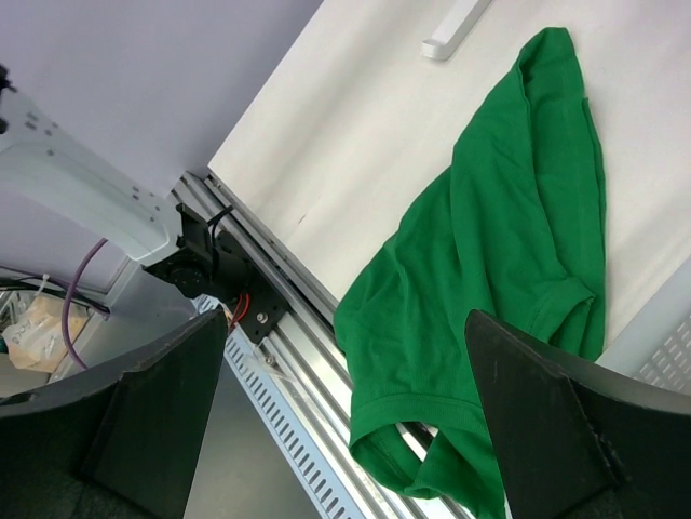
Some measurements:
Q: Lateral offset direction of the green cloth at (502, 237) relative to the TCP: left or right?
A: My answer: right.
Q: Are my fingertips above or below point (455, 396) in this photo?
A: In the photo, the fingertips are above point (455, 396).
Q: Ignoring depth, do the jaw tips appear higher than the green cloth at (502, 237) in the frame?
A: No.
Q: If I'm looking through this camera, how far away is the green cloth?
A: Roughly 0.390 m from the viewpoint.
